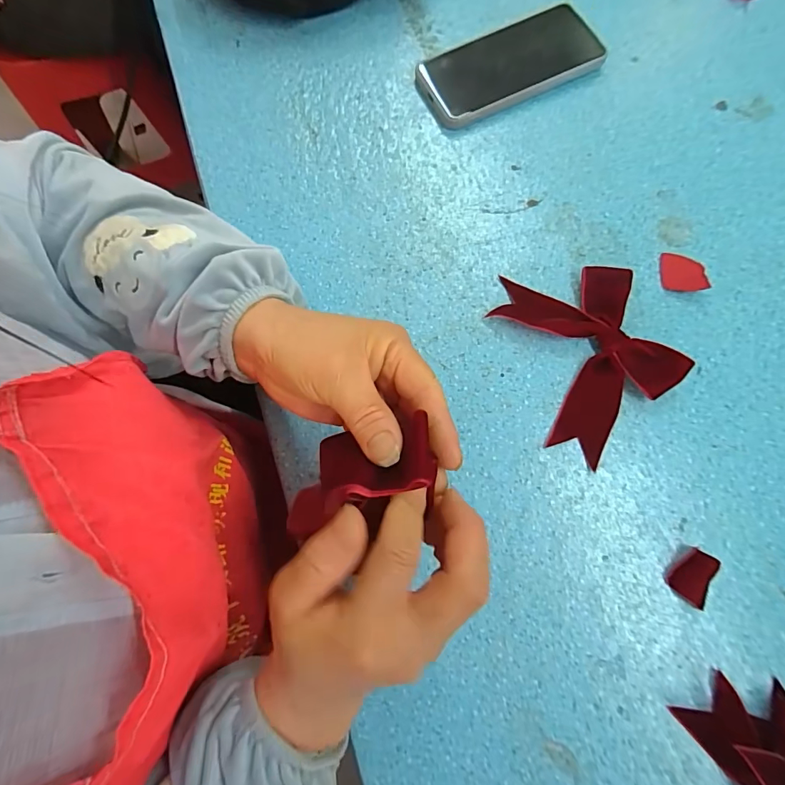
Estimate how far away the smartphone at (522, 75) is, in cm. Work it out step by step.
Edges: (424, 102), (591, 30)
Physical span across the view ≈ 16.6 cm
Span in the image = √((591 − 424)² + (102 − 30)²) = 182 px
Focal length ≈ 430 px
Distance from the camera = focal length × physical span ÷ span in the image = 430 × 16.6 ÷ 182 = 39.2 cm
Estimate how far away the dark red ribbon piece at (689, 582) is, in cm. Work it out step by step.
Edges: (704, 552), (680, 598)
Physical span across the view ≈ 3.5 cm
Span in the image = √((704 − 680)² + (598 − 552)²) = 52 px
Distance from the camera = focal length × physical span ÷ span in the image = 430 × 3.5 ÷ 52 = 28.9 cm
